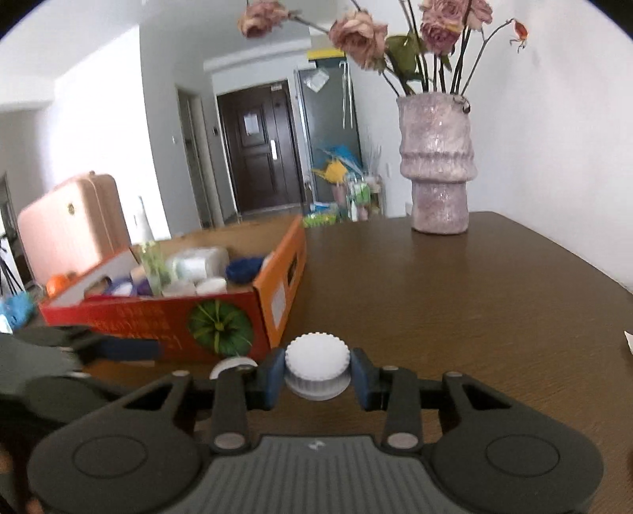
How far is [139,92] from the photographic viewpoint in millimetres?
1988

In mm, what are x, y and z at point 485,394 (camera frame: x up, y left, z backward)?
(-32, -50, -73)

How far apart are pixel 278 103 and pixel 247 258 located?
4588 mm

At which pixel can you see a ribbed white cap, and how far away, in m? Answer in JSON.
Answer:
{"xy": [317, 370], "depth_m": 0.134}

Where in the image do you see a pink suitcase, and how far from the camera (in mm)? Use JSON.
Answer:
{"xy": [71, 222], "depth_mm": 464}

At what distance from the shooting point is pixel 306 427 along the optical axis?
17.9 cm

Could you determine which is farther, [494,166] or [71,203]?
[494,166]

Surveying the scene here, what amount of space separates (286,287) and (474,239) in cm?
33.0

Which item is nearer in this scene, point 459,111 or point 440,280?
point 440,280

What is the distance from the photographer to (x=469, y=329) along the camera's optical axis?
0.791 ft

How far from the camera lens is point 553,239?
39.9 centimetres

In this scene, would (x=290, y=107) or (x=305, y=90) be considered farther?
(x=290, y=107)

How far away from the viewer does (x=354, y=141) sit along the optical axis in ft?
8.979

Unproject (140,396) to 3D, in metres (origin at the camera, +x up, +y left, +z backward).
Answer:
(-0.033, 0.052, -0.071)

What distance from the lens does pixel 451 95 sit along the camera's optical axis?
13.81 inches

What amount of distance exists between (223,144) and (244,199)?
102.3 cm

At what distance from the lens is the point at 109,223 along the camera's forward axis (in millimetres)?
540

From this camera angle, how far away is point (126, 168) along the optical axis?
2325 millimetres

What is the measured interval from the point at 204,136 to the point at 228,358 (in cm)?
429.3
